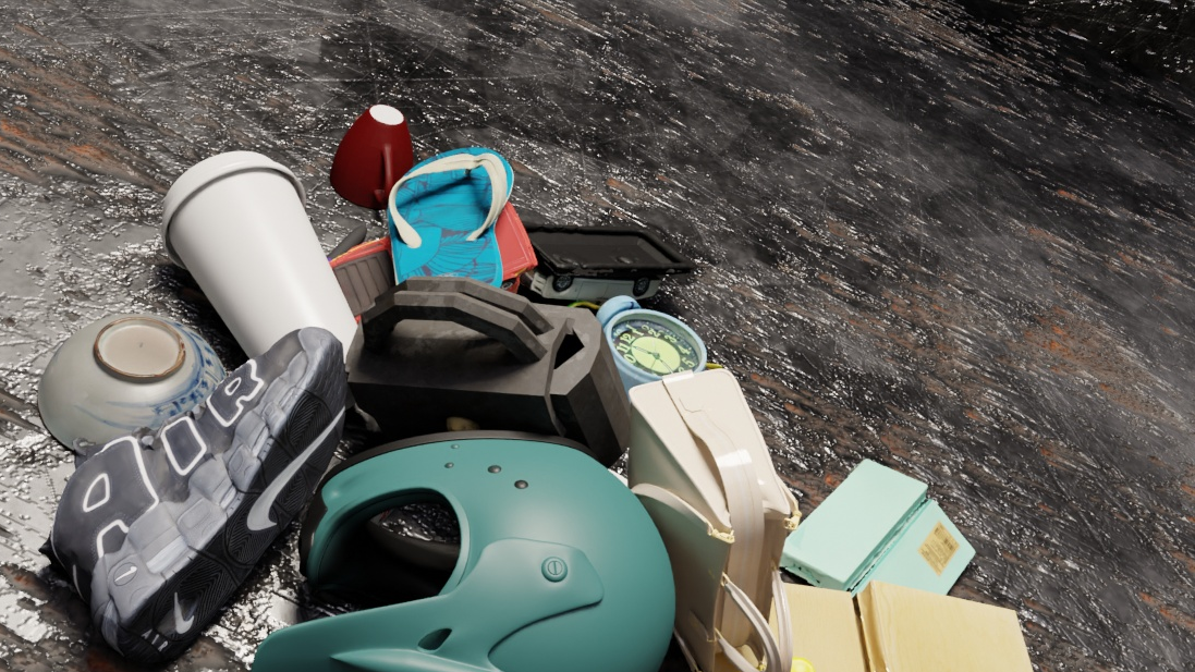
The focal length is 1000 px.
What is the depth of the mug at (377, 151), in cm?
105.0
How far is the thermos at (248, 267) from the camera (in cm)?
84.8
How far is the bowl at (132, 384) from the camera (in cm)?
78.0
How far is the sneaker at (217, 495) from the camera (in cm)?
69.0
